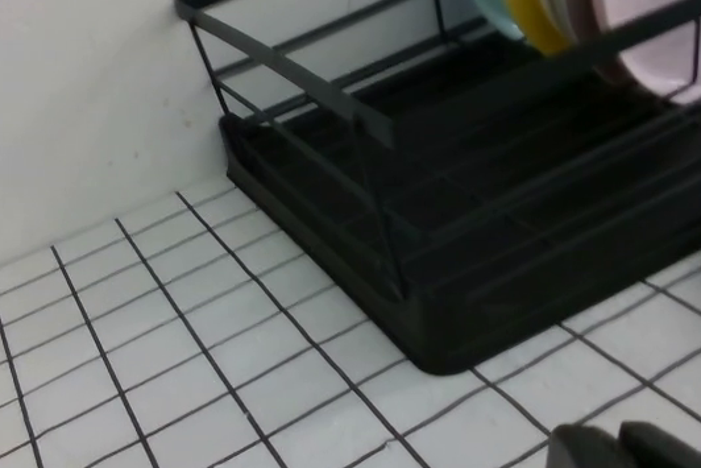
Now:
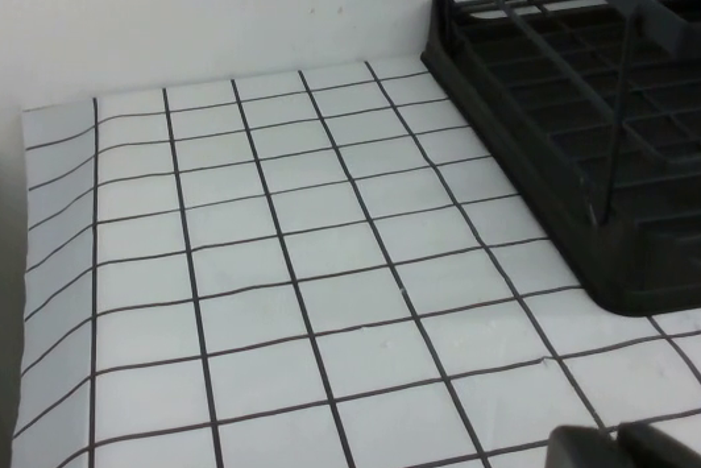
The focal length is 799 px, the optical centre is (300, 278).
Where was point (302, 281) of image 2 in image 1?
[150, 435]
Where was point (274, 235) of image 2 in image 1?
[116, 395]
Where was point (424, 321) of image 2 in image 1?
[273, 439]
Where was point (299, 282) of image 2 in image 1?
[147, 438]
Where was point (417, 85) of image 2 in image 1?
[227, 202]
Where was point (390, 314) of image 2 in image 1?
[239, 443]
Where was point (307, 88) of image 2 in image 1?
[126, 234]
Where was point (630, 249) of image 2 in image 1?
[432, 315]
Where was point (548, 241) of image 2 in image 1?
[370, 322]
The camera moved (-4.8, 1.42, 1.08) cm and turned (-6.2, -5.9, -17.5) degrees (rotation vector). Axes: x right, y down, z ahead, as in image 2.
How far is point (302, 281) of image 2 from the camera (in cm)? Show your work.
In image 1: (150, 435)
Lens distortion: small
With the camera's turn undone = (150, 435) rotated by (6.2, 5.9, 17.5) degrees = (208, 308)
Disparity in x = 208 − 302 = -94 px
Pixels from centre = 208 − 300 = -92 px
Depth = (focal length × move right − pixels from centre × move ahead) / disparity = (799 × (-4.8) − (-92) × 1.08) / (-94) = (-3835.2 − (-99.36)) / (-94) = -3735.84 / (-94) = 39.7 cm
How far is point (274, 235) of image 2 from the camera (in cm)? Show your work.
In image 1: (116, 395)
Lens distortion: small
With the camera's turn undone = (116, 395) rotated by (6.2, 5.9, 17.5) degrees = (188, 261)
Disparity in x = 188 − 274 = -86 px
Pixels from centre = 188 − 300 = -112 px
Depth = (focal length × move right − pixels from centre × move ahead) / disparity = (799 × (-4.8) − (-112) × 1.08) / (-86) = (-3835.2 − (-120.96)) / (-86) = -3714.24 / (-86) = 43.2 cm
